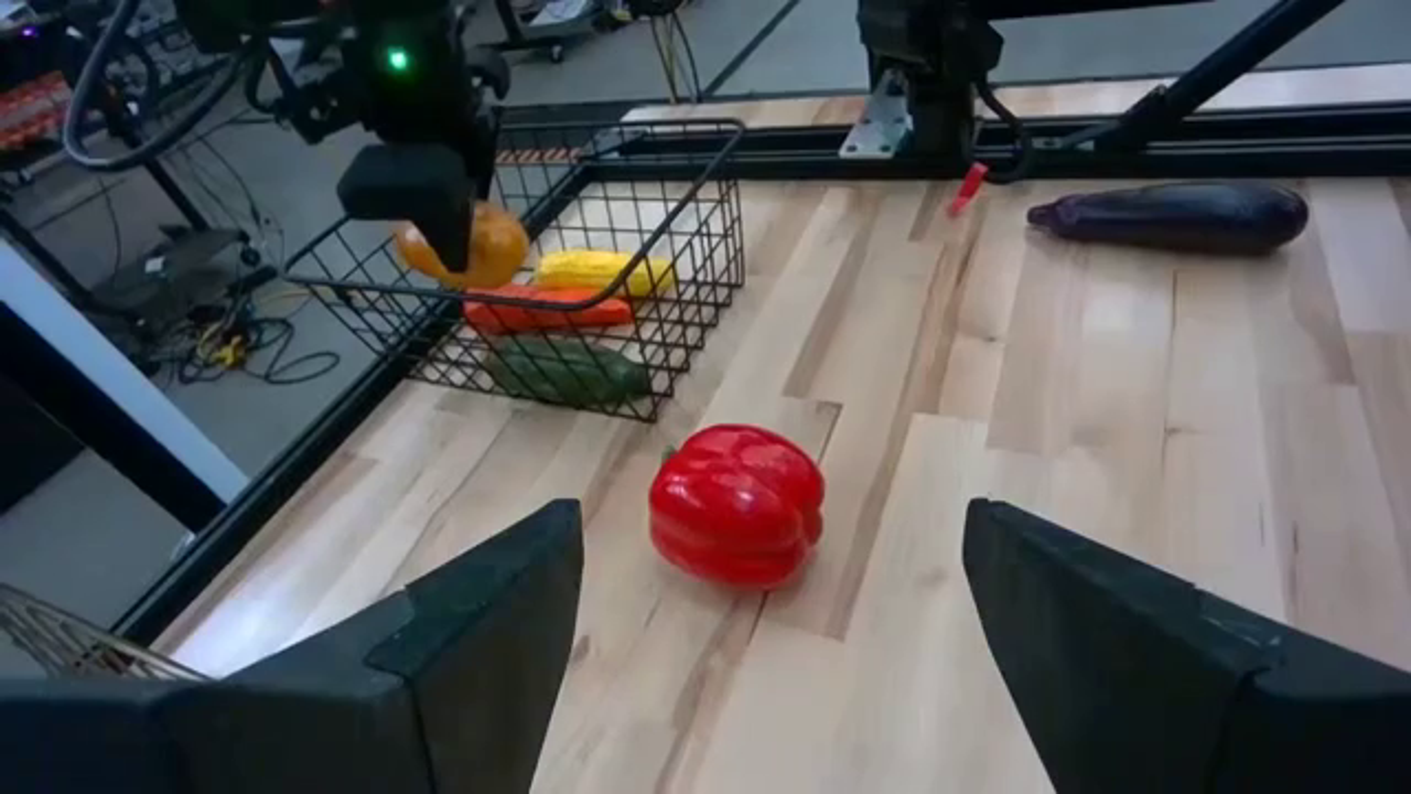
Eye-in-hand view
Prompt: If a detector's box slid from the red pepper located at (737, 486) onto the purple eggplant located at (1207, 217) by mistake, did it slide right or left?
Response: right

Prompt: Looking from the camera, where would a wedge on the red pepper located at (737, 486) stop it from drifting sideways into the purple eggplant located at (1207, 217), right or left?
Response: right

